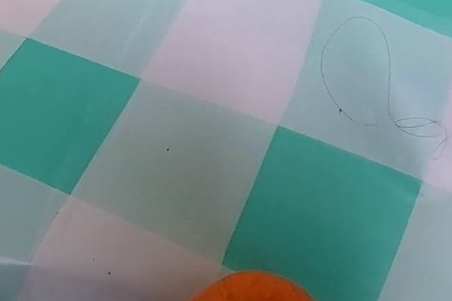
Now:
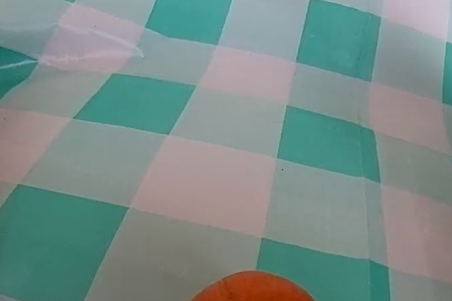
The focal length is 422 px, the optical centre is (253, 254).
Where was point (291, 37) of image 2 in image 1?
out of view
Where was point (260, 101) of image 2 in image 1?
out of view
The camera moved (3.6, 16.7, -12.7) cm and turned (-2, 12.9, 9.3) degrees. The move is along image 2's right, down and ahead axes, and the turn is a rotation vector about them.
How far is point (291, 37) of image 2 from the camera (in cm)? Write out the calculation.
Match in image 1: out of view, so can't triangulate
Depth ≈ 27.8 cm
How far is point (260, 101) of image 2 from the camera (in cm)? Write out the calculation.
Match in image 1: out of view, so can't triangulate
Depth ≈ 24.6 cm
